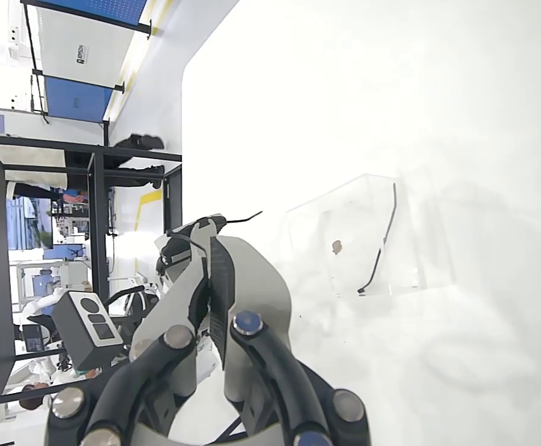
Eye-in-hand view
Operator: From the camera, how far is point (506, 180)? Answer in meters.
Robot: 0.202m.
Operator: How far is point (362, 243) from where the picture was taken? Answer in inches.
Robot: 11.2in.
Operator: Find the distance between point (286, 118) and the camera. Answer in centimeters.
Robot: 36.8cm.
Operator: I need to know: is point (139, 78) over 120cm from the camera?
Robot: Yes.
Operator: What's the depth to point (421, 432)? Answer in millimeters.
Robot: 236mm.
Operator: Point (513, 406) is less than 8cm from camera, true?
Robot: No.
